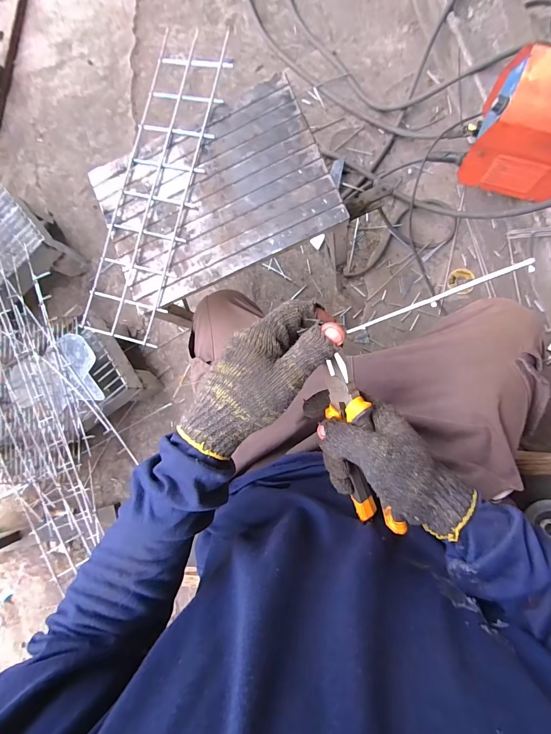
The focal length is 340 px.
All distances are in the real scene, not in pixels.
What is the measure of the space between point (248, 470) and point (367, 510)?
17.6cm

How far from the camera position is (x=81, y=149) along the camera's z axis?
103.2 centimetres

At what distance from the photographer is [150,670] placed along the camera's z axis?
0.706ft

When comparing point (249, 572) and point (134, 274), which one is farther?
point (134, 274)

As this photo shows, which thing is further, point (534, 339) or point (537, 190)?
point (537, 190)

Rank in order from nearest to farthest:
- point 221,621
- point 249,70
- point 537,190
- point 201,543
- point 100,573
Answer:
1. point 221,621
2. point 100,573
3. point 201,543
4. point 537,190
5. point 249,70

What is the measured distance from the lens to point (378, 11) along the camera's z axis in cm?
88.0

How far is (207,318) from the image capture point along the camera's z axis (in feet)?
1.915

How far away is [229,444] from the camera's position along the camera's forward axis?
28.2 centimetres

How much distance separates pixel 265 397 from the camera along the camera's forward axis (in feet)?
0.905

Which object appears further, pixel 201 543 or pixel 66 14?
pixel 66 14

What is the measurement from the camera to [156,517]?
0.280 m

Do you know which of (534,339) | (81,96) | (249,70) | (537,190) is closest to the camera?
(534,339)

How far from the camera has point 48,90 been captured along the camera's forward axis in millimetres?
1060

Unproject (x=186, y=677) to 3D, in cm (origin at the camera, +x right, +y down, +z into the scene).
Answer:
(-5.0, 17.5, 19.7)

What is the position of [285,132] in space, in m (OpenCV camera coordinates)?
(0.015, -0.347, 0.502)

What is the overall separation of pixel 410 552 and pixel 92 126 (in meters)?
1.317

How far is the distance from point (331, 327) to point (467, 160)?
0.624 metres

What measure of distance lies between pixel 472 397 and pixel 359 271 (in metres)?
0.503

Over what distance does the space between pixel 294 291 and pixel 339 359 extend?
2.034ft

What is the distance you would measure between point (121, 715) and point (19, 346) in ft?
2.746

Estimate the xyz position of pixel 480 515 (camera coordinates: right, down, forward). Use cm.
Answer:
(16.6, 12.0, 27.5)

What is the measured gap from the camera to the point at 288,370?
0.277m
